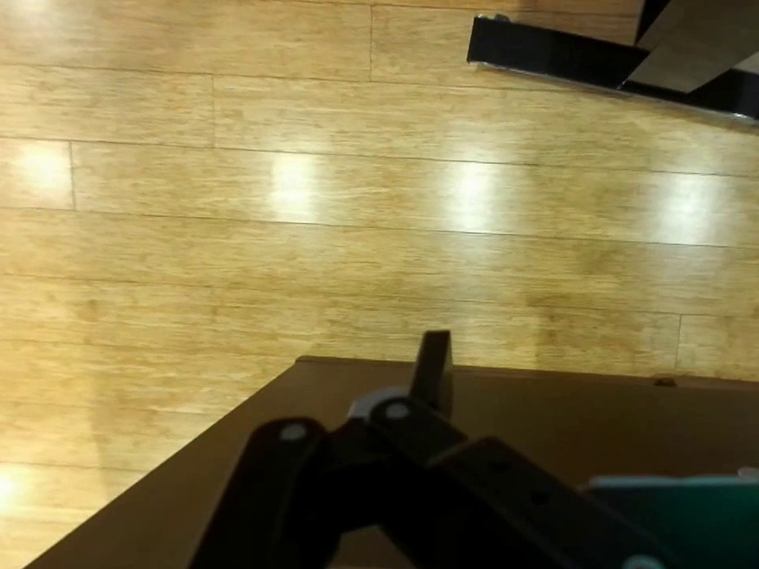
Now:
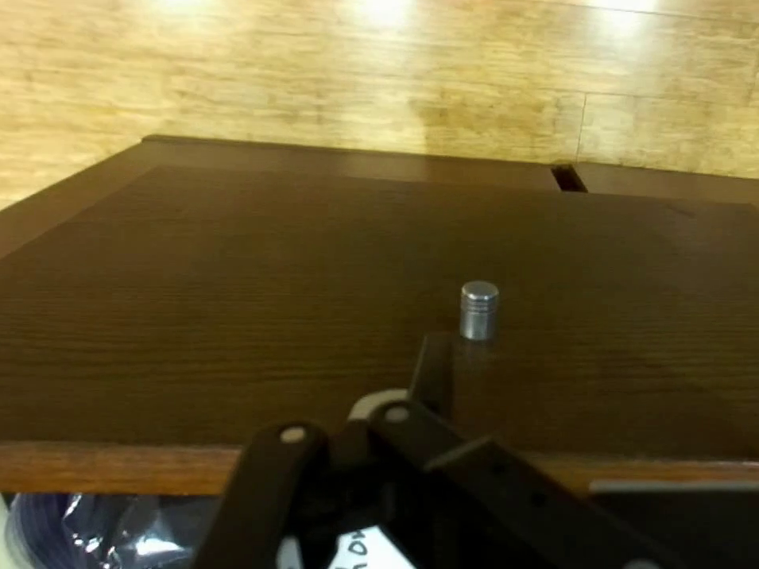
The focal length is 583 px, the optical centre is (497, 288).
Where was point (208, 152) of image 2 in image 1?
[351, 371]
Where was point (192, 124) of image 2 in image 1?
[337, 346]
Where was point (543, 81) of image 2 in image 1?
[641, 305]
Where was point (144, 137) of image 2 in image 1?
[296, 359]
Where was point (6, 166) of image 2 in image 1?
[179, 383]
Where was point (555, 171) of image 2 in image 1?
[655, 381]
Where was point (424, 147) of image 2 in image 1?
[533, 363]
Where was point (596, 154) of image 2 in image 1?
[693, 368]
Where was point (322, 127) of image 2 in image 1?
hidden
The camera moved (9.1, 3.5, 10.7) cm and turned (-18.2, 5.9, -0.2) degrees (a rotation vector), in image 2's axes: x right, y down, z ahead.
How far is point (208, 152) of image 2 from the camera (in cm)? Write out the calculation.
Same point in image 1: (351, 371)
Lens distortion: small
With the camera's turn undone = (351, 371) rotated by (18.2, -5.9, 0.2) degrees = (284, 183)
Shift in x = 284 − 208 = 76 px
Pixels from centre = 284 − 497 = -213 px
Depth = (focal length × move right − pixels from centre × move ahead) ÷ shift = (583 × 9.1 − (-213) × 10.7) ÷ 76 = (5305.3 − (-2279.1)) ÷ 76 = 7584.4 ÷ 76 = 99.8 cm
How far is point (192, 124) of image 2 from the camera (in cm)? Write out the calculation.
Same point in image 1: (337, 346)
Lens distortion: small
With the camera's turn undone = (337, 346) rotated by (18.2, -5.9, 0.2) degrees = (266, 156)
Shift in x = 266 − 192 = 74 px
Pixels from centre = 266 − 497 = -231 px
Depth = (focal length × move right − pixels from centre × move ahead) ÷ shift = (583 × 9.1 − (-231) × 10.7) ÷ 74 = (5305.3 − (-2471.7)) ÷ 74 = 7777 ÷ 74 = 105.1 cm
